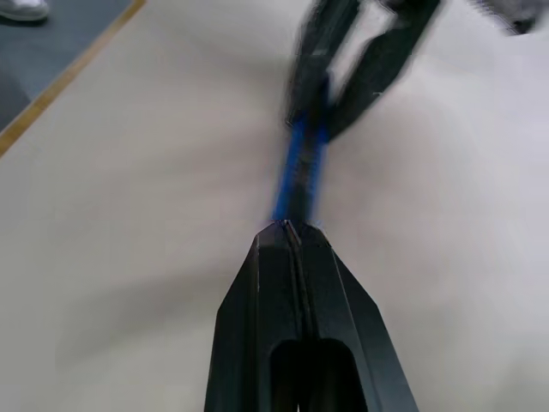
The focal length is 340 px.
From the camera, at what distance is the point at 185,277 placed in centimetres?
10.7

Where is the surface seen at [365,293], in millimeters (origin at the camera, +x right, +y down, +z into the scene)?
(19, 18, 67)

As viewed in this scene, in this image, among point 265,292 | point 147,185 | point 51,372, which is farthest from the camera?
point 147,185

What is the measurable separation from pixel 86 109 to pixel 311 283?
10.4 centimetres

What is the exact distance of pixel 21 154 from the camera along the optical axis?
0.105 meters

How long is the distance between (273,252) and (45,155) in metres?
0.085

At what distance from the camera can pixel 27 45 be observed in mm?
846

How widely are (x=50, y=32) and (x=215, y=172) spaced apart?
3.361ft

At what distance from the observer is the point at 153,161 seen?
0.394ft

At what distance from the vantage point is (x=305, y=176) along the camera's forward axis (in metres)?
0.120

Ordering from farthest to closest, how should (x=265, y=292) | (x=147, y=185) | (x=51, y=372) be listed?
(x=147, y=185)
(x=51, y=372)
(x=265, y=292)

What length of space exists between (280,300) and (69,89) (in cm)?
11.1

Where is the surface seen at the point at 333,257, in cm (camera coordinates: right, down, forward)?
(1.3, 1.1, 7.2)

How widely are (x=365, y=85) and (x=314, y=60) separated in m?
0.021

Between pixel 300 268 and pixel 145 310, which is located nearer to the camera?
pixel 300 268

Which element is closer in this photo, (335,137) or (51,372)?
(51,372)

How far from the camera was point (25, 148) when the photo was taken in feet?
0.347

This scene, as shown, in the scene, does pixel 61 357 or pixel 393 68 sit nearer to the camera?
pixel 61 357

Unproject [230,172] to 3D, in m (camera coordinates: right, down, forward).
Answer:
(-0.015, -0.012, 0.128)

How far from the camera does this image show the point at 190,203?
11.8 cm

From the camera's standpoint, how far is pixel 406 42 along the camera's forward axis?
0.129 m

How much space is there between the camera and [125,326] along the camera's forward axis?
9.6 cm

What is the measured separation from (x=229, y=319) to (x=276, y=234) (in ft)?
0.082
